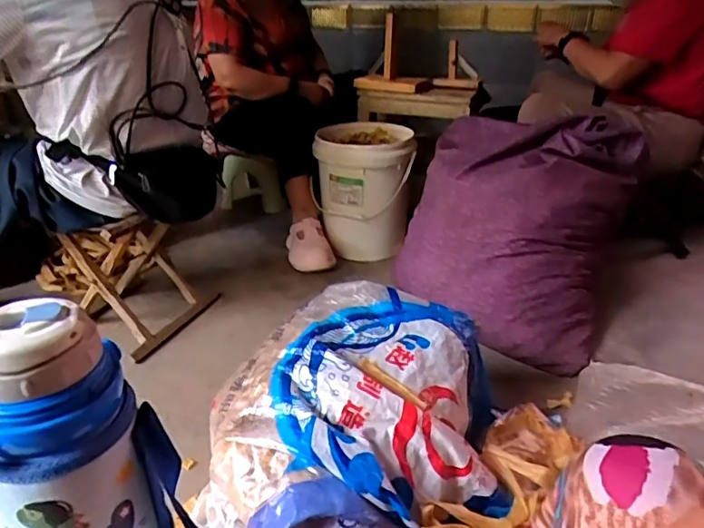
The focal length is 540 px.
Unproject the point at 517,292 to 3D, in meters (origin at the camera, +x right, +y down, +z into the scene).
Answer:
(0.353, 0.061, 1.148)

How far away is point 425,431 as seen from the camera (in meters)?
0.705

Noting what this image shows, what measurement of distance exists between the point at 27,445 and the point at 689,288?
62.75 inches

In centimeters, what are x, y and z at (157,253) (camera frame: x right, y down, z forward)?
(-46.7, -2.5, 129.3)

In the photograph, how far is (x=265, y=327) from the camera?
124.6cm

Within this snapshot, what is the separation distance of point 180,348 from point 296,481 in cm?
62.7

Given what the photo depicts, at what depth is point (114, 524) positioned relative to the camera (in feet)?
1.040

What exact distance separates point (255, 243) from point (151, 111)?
2.101 feet

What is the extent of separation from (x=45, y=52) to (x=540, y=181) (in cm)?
96.8

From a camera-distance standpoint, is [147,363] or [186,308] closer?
[147,363]

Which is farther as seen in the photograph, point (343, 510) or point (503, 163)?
point (503, 163)

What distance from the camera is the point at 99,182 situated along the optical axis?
1046 mm

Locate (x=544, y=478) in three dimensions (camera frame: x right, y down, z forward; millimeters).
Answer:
(257, 286, 719)

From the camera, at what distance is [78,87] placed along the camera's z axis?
0.973 m

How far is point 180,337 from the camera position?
1.214 metres

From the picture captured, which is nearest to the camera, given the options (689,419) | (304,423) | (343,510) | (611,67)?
(343,510)

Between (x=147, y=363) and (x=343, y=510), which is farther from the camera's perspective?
(x=147, y=363)

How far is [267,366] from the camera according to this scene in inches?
29.91

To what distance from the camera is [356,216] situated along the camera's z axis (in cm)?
150.5

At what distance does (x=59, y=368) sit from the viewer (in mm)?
278

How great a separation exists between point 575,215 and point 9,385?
1.095m

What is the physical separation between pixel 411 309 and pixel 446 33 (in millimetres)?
1542

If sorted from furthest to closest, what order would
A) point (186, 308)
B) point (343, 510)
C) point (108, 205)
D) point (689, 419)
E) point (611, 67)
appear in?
1. point (611, 67)
2. point (186, 308)
3. point (108, 205)
4. point (689, 419)
5. point (343, 510)
